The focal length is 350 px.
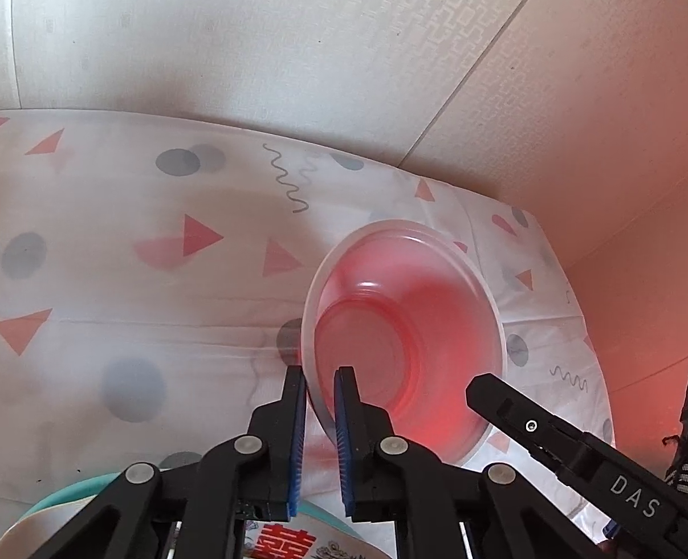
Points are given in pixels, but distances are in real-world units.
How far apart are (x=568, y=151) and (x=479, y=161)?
154 mm

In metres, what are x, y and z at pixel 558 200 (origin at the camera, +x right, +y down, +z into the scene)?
(0.370, -0.134, 0.509)

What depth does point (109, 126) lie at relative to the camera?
197 millimetres

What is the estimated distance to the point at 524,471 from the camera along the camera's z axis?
8.16 inches

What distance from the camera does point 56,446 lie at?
0.10 m

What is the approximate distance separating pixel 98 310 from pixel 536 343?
324mm

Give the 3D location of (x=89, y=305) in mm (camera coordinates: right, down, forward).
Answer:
(-126, 13, 140)

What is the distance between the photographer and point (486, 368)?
0.17 m

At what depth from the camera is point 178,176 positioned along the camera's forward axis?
20.2 cm

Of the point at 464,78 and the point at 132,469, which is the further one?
the point at 464,78

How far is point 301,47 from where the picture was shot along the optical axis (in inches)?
8.93

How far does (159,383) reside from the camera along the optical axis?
0.462ft

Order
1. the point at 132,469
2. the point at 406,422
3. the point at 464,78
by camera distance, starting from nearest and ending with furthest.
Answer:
the point at 132,469 → the point at 406,422 → the point at 464,78

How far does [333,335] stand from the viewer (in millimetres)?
181

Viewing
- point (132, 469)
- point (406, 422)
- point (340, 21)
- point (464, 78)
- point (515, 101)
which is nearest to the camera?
point (132, 469)

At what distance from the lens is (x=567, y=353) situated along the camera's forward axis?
0.29 meters

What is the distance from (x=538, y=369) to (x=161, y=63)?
391 millimetres

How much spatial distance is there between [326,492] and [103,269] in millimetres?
161

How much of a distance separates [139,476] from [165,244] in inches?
5.63

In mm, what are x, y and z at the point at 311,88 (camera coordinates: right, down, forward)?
(-25, -162, 264)

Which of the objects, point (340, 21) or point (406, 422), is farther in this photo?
point (340, 21)

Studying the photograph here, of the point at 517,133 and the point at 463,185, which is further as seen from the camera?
the point at 463,185

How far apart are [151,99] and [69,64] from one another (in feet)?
0.26
